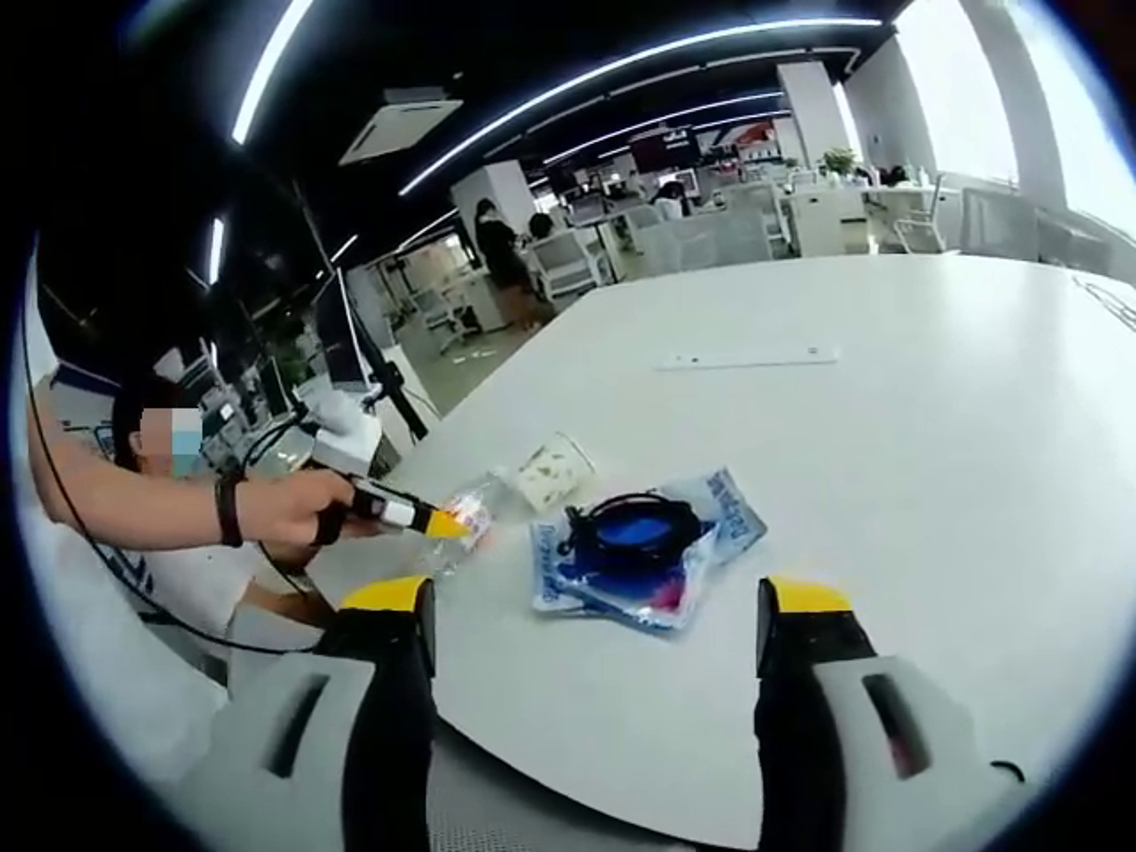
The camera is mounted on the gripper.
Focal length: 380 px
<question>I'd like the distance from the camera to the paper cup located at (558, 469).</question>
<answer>It's about 41.1 cm away.</answer>
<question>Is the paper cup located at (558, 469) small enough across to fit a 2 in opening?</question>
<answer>No</answer>
